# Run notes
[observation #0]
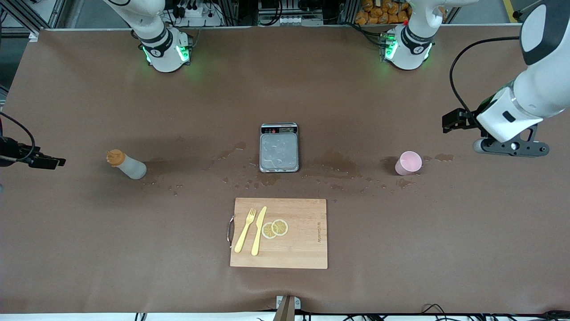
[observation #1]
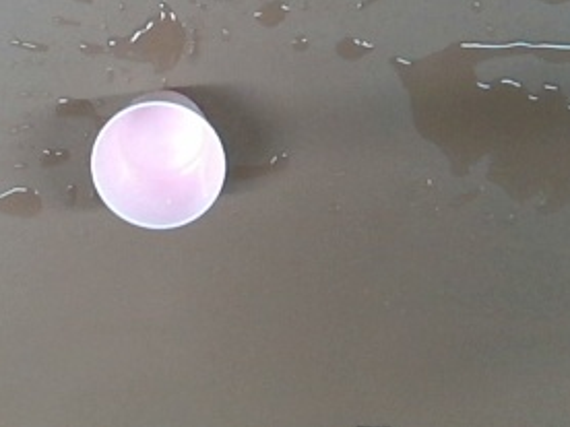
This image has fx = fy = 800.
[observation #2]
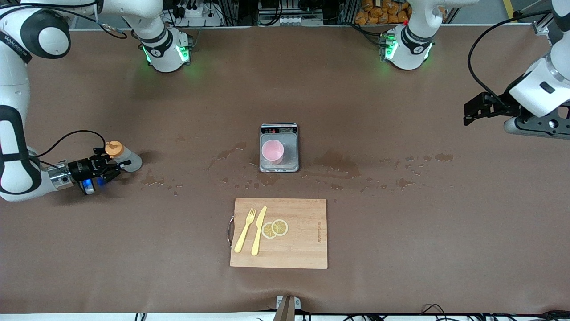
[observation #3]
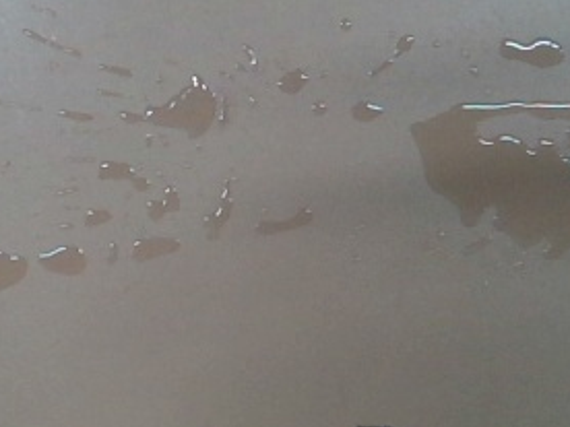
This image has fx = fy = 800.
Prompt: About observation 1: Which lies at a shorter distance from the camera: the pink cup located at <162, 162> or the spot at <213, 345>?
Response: pink cup located at <162, 162>

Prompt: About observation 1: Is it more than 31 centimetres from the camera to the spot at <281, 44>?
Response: yes

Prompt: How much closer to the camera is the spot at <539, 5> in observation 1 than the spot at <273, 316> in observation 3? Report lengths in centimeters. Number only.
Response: 8.4

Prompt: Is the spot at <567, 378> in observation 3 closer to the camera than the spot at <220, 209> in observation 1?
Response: no

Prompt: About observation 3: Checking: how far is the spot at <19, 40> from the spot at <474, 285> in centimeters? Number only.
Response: 38.6

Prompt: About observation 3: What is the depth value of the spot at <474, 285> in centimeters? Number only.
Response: 63.9

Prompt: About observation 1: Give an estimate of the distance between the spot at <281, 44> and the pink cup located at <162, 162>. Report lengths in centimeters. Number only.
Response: 11.2

